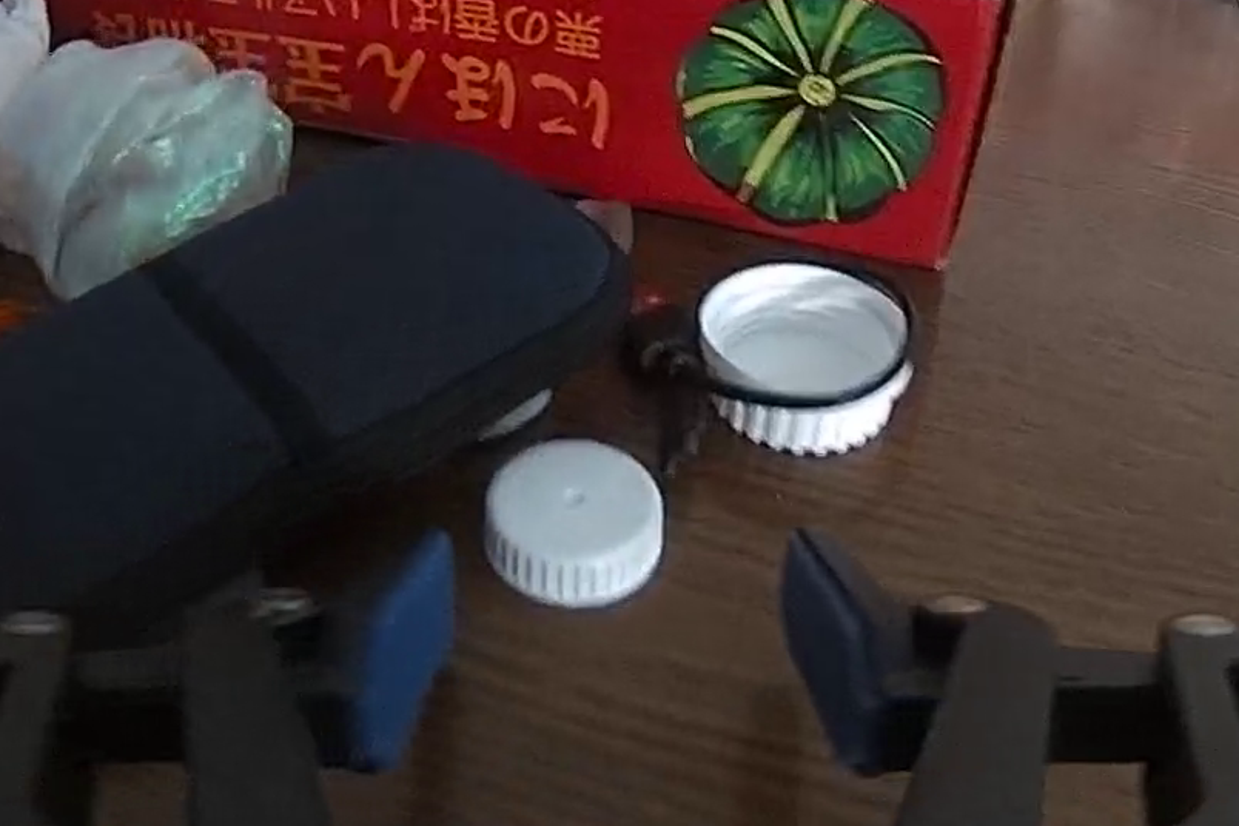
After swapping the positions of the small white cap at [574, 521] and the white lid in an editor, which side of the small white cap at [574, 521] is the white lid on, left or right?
left

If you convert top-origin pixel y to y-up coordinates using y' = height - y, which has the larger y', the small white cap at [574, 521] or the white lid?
the white lid

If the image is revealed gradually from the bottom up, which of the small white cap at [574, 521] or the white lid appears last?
the white lid

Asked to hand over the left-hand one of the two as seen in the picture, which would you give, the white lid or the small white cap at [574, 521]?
the small white cap

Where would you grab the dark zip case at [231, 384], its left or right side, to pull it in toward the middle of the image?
right

